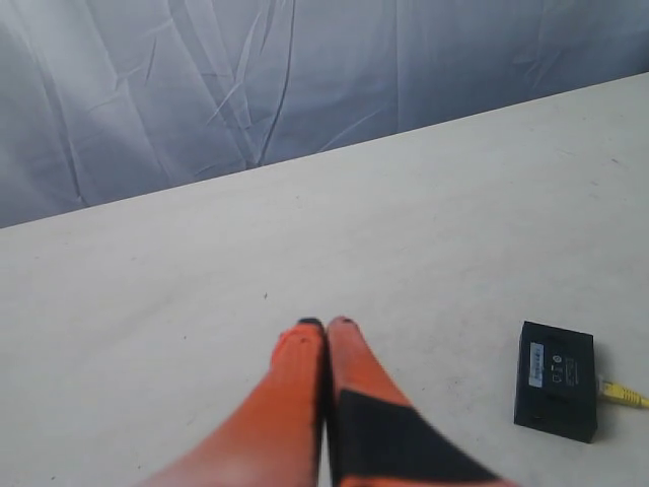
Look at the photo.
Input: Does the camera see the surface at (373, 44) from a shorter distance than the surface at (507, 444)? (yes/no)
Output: no
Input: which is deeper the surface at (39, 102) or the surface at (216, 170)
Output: surface at (216, 170)
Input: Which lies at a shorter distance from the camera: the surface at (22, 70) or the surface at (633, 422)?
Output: surface at (633, 422)
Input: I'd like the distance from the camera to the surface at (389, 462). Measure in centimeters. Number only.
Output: 6.5
